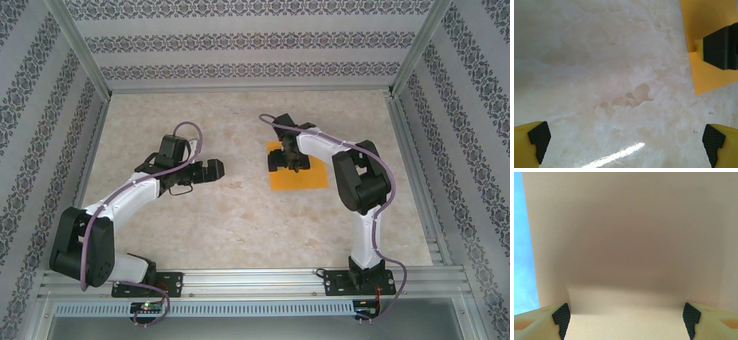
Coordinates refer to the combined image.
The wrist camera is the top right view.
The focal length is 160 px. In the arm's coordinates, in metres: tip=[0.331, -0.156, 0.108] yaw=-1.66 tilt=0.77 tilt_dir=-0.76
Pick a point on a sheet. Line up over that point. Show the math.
Sheet: pixel (706, 20)
Spot straight below the gripper: (582, 113)
Error right in the picture ≈ 0.230 m
Error up in the picture ≈ 0.163 m
Picture right, in the arm's axes = (cos(yaw), sin(yaw)) = (cos(-1.66), sin(-1.66)) = (-0.089, -0.996)
Picture up, in the arm's axes = (-sin(yaw), cos(yaw)) = (0.996, -0.089)
Move = error right × picture right + error up × picture up = 0.230 × (-0.089, -0.996) + 0.163 × (0.996, -0.089) = (0.142, -0.244) m
New position = tip + move = (0.331, -0.156) + (0.142, -0.244) = (0.473, -0.400) m
Length of the move = √(0.142² + (-0.244)²) = 0.282 m
Lined up before moving (within 0.02 m)? 0.282 ≥ 0.02, so no
